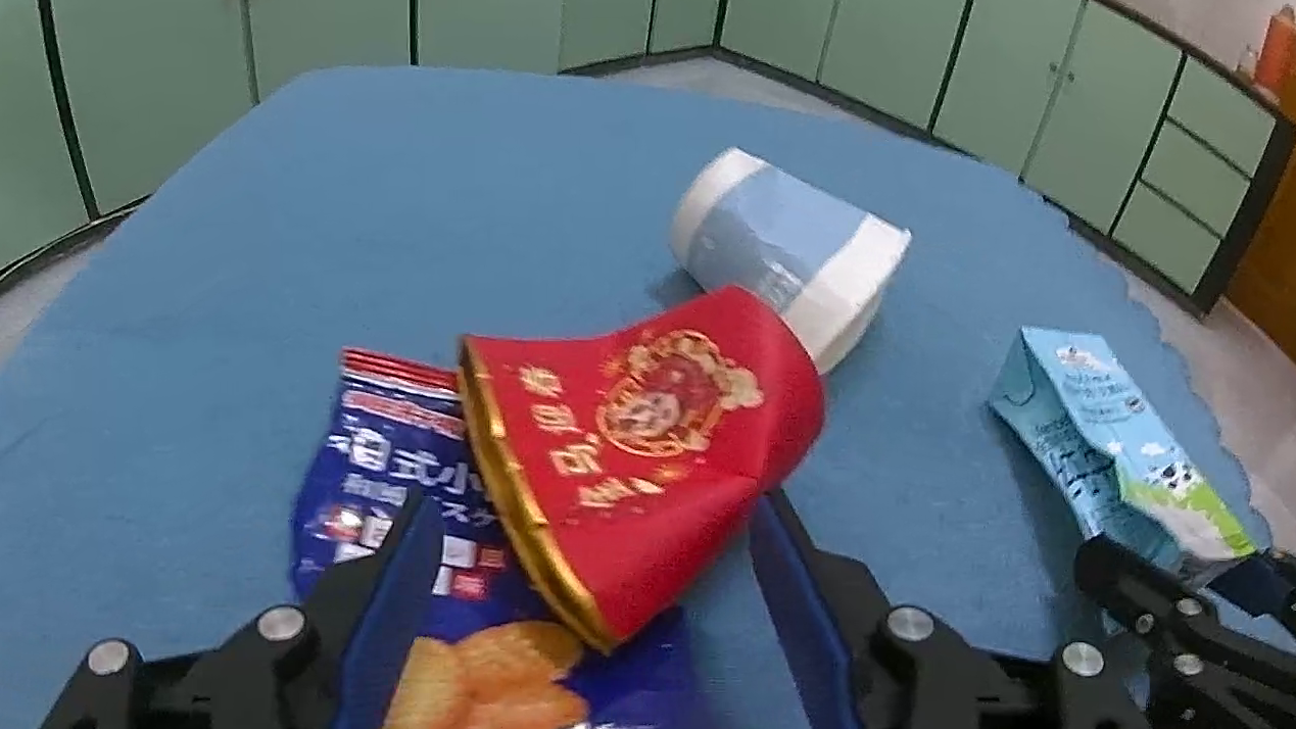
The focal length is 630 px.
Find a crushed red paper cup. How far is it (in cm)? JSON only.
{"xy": [646, 447], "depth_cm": 14.7}
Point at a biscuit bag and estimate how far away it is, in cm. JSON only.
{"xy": [493, 682], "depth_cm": 11.2}
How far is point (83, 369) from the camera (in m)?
0.176
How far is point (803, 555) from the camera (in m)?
0.090
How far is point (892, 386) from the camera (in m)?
0.211
